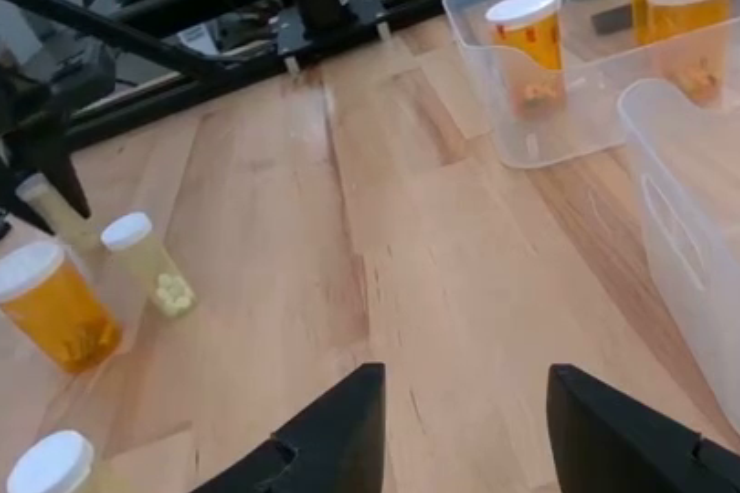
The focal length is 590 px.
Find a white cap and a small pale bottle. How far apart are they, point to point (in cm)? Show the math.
White cap: pixel (50, 472), depth ~ 19.3 cm
Small pale bottle: pixel (132, 241), depth ~ 32.0 cm
Offset across the image ~ 9.1 cm
Depth offset = 32.0 - 19.3 = 12.7 cm
Straight-line distance = sqrt(offset across the image**2 + depth offset**2) = sqrt(9.1**2 + 12.7**2) = 15.6 cm
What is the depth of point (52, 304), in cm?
31.6
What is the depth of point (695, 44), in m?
0.320
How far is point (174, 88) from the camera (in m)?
0.675
